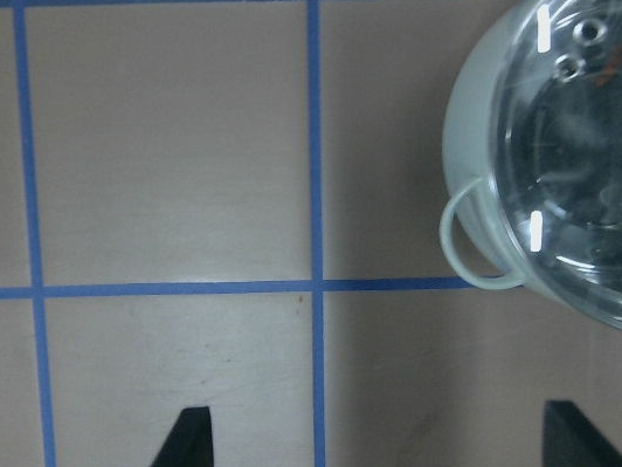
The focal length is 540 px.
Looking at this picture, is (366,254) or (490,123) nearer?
(490,123)

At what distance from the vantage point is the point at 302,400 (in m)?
0.47

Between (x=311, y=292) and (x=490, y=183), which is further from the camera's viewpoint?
(x=311, y=292)

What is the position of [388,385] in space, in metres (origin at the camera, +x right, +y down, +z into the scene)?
(0.067, 0.131, 0.468)

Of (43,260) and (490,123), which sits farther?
(43,260)

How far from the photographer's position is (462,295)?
0.46 meters

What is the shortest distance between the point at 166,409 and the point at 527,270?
0.33m

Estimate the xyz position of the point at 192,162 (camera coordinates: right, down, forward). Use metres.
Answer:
(-0.098, -0.059, 0.451)

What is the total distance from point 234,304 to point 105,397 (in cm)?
13.9

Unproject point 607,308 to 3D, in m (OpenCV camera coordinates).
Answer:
(0.179, 0.045, 0.320)

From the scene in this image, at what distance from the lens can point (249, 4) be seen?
1.419ft

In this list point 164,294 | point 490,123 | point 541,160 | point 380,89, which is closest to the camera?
point 490,123

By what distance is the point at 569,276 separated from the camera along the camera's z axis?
32.0 centimetres

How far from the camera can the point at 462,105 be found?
0.36m

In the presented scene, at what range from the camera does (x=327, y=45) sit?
0.43 m

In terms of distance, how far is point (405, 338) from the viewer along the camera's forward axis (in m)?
0.46

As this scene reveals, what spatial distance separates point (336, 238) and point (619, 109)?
240 mm

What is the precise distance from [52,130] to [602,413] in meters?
0.53

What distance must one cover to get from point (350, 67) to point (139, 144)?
184 mm

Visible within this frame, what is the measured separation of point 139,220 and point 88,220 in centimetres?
4.3

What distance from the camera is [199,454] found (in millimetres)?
136

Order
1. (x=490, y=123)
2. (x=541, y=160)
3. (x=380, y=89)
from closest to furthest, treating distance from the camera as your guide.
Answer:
(x=490, y=123) → (x=541, y=160) → (x=380, y=89)

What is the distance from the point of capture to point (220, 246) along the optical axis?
0.46 m
